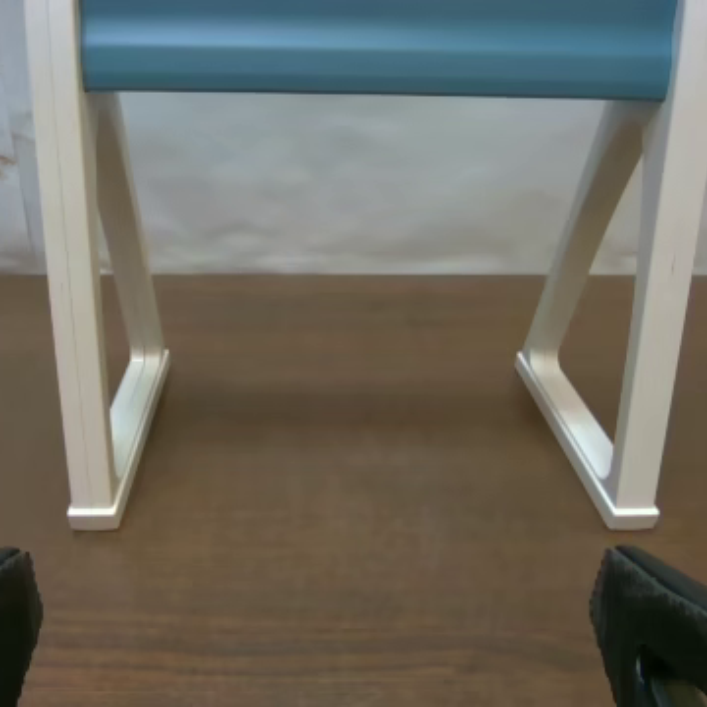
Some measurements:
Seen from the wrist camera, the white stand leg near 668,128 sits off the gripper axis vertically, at 3.0 cm up.
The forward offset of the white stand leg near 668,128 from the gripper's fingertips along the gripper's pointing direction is 22.0 cm.
